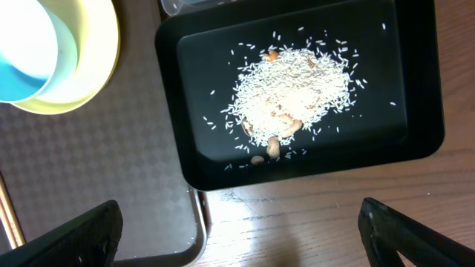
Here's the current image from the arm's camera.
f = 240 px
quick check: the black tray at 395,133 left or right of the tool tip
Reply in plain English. In this image, the black tray at 395,133 sits on the gripper's right.
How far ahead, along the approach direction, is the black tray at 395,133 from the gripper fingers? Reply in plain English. The axial distance from the jaws to the black tray at 395,133 is 7.1 inches.
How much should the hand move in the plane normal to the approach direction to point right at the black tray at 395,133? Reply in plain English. In gripper coordinates, pointing the fingers straight at the black tray at 395,133 calls for a shift of 7.2 inches right and 1.8 inches down.
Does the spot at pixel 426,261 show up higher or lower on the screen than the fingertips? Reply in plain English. The spot at pixel 426,261 is lower in the 2D image.
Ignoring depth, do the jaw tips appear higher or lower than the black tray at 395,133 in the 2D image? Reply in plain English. In the 2D image, the jaw tips appear lower than the black tray at 395,133.
